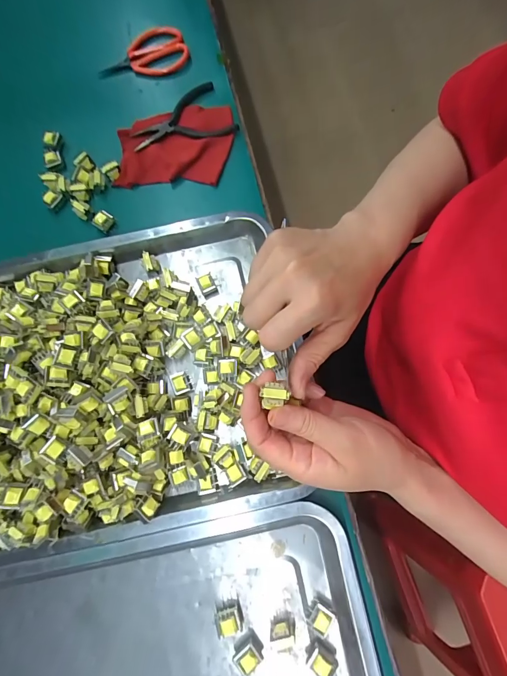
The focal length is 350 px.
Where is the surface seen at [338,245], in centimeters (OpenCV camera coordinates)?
(6.0, -6.6, 24.8)

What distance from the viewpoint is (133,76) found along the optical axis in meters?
0.448

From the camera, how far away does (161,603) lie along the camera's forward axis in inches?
11.75

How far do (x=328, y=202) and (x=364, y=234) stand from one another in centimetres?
167.3

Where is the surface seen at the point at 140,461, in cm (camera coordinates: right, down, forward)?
(-9.4, 10.3, 29.1)

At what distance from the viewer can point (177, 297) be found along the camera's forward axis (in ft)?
1.155

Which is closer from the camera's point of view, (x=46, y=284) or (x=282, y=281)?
(x=282, y=281)

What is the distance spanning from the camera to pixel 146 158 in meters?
0.408

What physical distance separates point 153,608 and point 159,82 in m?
0.578

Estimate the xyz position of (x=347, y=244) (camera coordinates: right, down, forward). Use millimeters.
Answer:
(68, -67, 250)

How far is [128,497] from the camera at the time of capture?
291 mm

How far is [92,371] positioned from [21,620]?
223 mm

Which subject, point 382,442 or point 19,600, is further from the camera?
point 19,600

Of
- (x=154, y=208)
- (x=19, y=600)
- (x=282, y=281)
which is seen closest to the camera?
(x=282, y=281)

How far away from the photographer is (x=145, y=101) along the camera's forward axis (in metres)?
0.482

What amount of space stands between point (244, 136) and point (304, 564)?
0.458 m

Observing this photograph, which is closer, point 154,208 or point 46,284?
point 46,284

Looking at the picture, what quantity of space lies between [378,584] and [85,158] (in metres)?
1.134

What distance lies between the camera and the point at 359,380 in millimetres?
413

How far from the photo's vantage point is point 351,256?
24.3 cm

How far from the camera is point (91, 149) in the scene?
56.7 centimetres

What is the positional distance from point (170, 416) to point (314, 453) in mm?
139

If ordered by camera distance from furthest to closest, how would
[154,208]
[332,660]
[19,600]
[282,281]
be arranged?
[154,208] > [19,600] > [332,660] > [282,281]
